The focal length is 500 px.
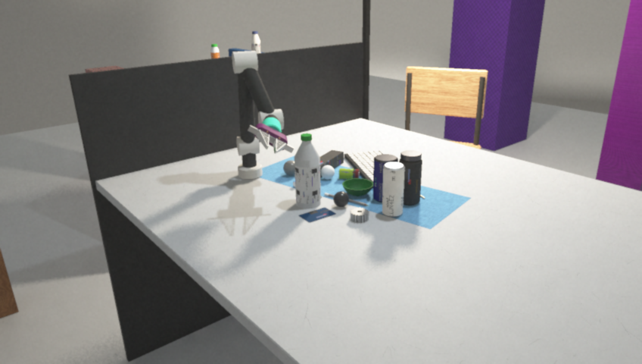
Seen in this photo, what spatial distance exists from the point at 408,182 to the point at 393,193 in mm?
85

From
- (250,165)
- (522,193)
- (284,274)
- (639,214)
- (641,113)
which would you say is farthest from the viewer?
(641,113)

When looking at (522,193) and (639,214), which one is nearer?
(639,214)

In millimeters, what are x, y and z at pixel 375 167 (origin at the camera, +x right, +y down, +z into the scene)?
(146, -40, 1338)

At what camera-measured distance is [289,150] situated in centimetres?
125.5

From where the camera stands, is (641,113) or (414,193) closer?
(414,193)

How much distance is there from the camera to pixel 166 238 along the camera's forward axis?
1.193 m

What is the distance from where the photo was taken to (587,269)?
102.6 centimetres

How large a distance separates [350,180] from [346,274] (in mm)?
466

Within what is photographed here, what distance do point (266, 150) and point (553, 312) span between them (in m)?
1.166

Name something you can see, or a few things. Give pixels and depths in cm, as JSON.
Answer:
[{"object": "can", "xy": [393, 189], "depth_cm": 124.2}, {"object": "jar", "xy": [412, 176], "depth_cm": 130.2}, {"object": "battery", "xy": [348, 174], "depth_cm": 151.1}]

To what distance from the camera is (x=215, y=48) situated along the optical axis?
2.519 meters

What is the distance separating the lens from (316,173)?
4.299ft

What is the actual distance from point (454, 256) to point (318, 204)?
1.344 ft

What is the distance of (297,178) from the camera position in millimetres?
1315

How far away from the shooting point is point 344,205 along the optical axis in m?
1.330

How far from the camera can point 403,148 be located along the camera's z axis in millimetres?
1812

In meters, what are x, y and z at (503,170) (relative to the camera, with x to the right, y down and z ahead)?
(0.582, -0.037, 1.579)
